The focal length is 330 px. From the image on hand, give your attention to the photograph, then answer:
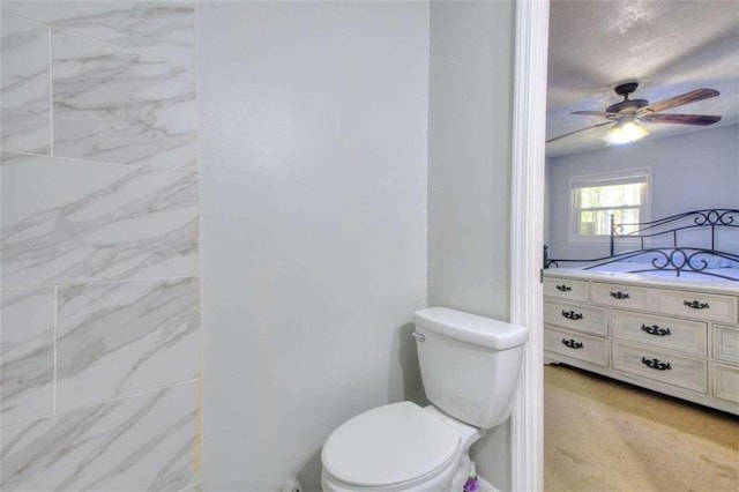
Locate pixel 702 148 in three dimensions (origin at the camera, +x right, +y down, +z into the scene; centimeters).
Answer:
(347, -102, 343)

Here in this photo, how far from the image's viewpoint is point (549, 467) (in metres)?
1.58

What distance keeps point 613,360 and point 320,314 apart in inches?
94.6

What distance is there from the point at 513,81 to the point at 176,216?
4.04ft

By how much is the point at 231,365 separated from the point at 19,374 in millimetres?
523

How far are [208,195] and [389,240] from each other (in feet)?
2.42

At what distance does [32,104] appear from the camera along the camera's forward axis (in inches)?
34.3

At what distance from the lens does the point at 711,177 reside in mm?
3334

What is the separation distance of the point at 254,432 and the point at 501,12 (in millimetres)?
1775

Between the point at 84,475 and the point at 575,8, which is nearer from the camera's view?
the point at 84,475

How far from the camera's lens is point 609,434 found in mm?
1851

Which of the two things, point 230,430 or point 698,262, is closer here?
point 230,430

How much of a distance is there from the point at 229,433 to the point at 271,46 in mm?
1368

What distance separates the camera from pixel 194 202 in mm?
1071

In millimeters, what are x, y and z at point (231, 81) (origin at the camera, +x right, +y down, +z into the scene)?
(-469, -559, 1118)

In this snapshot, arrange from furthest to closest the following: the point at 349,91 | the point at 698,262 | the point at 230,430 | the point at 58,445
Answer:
the point at 698,262 > the point at 349,91 > the point at 230,430 > the point at 58,445

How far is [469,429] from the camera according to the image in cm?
113

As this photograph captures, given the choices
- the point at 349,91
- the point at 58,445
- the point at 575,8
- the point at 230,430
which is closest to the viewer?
the point at 58,445

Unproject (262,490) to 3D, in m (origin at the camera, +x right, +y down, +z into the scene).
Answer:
(-0.39, 0.89, 1.19)

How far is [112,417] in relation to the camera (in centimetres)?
96

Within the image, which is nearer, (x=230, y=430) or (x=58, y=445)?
(x=58, y=445)

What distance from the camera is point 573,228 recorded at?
455 centimetres

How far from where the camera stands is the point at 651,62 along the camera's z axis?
7.27 feet
